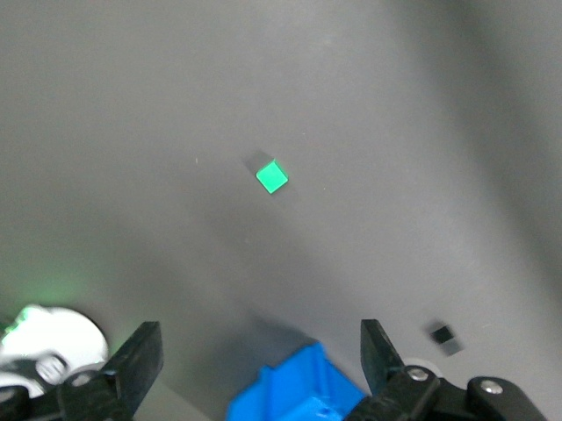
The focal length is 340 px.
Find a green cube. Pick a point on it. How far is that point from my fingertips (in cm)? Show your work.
Where the fingertips would meet: pixel (262, 342), depth ≈ 16.4 cm
Green cube: pixel (272, 175), depth ≈ 52.3 cm
Forward = object depth − fingertip depth = 52.3 − 16.4 = 35.9 cm
Right of the fingertips ≈ -0.7 cm
Down from the fingertips ≈ -12.1 cm
Distance = √(forward² + right² + down²) = √(35.9² + (-0.7)² + (-12.1)²) = 37.9 cm
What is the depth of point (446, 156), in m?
0.538
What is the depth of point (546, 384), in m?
0.685
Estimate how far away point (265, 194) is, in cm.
56.6
